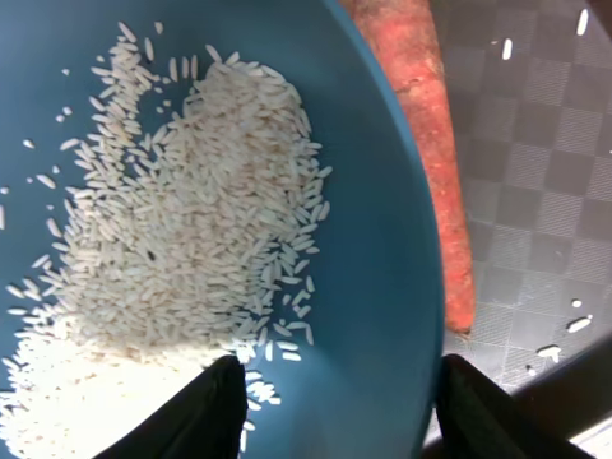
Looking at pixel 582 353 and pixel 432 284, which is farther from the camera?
pixel 582 353

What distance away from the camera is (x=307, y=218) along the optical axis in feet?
0.396

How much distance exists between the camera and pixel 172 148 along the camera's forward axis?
0.413 ft

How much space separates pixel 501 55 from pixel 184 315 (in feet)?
0.407

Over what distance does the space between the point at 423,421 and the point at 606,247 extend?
0.263 ft

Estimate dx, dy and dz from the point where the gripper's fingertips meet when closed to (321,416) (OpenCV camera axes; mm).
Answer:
(-1, 22, 29)

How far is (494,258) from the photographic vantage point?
0.405ft

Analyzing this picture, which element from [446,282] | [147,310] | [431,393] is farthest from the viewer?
[147,310]

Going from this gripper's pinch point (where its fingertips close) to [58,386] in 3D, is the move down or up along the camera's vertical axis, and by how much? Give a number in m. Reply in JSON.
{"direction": "down", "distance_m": 0.019}

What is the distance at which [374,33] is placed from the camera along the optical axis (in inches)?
3.85

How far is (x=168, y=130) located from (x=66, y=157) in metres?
0.035

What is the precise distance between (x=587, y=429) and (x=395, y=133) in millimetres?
101

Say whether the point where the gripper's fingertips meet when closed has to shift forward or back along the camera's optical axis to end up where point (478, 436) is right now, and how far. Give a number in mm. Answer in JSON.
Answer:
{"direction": "back", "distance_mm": 28}

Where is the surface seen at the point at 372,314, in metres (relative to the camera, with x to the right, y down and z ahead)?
(0.018, 0.022, 0.109)

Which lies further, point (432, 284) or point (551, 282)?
point (551, 282)

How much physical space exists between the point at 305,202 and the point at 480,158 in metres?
0.054

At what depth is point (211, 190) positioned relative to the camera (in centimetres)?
12.3

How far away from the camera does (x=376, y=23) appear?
0.097 meters

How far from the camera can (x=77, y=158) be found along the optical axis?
133 mm

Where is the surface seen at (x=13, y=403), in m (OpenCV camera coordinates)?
(-0.100, 0.060, 0.148)

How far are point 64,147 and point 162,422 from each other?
0.103 metres

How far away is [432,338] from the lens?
0.290ft

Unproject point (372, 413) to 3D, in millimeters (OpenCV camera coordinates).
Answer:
(17, 48, 106)

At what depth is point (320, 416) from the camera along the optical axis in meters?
0.125

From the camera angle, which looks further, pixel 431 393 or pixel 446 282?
pixel 446 282

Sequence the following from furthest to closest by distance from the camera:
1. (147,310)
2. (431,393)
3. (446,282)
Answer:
(147,310) → (446,282) → (431,393)

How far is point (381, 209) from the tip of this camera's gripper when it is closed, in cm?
4.1
